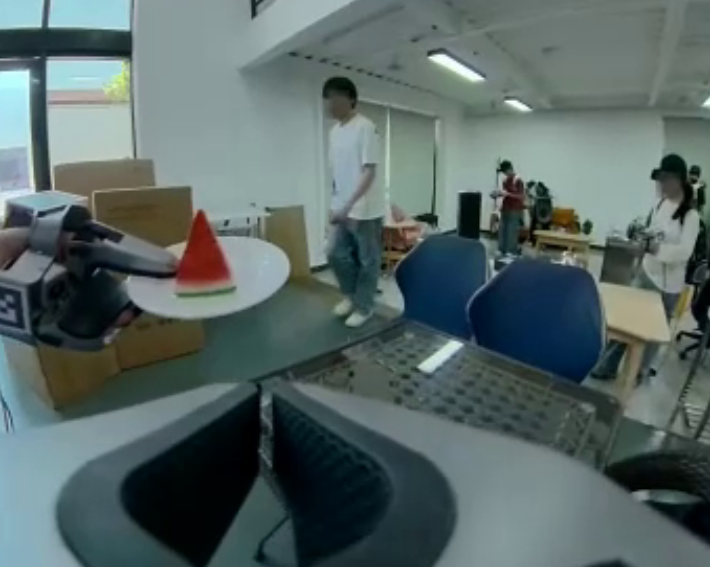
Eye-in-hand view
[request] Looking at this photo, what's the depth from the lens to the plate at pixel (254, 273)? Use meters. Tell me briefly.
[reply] Close to 0.27 m.
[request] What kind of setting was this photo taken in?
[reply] It was taken in a bright indoor room with white walls, tables and chairs.
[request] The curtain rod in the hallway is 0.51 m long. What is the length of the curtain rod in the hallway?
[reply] The curtain rod in the hallway is 0.51 m long.
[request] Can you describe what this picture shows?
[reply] A wide-angle view from a gripper shows a watermelon slice by a round white plate held up at the left, with cardboard boxes, blue chairs and several people in a white-walled room behind.
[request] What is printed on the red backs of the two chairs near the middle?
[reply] Those two chairs have blue backs, not red ones, and no print can be seen on them.
